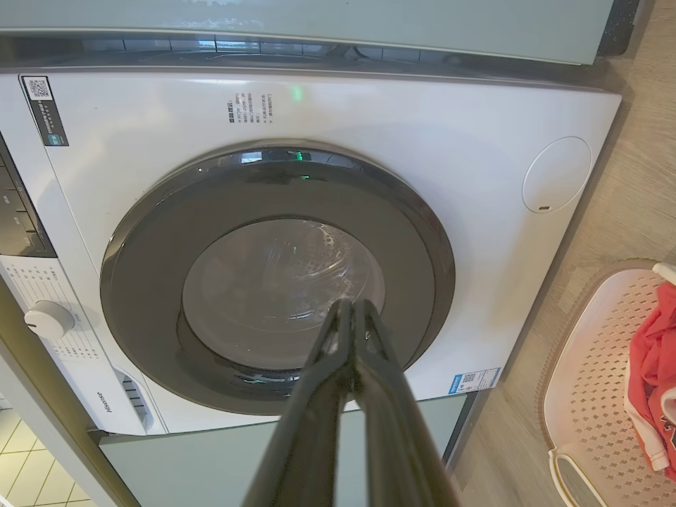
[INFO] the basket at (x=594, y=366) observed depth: 433 mm.
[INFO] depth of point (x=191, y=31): 353 mm.
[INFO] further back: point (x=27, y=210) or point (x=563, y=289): Point (x=563, y=289).
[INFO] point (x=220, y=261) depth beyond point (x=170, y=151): 87 mm.
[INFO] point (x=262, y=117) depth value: 391 mm.
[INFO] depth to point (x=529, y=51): 405 mm.
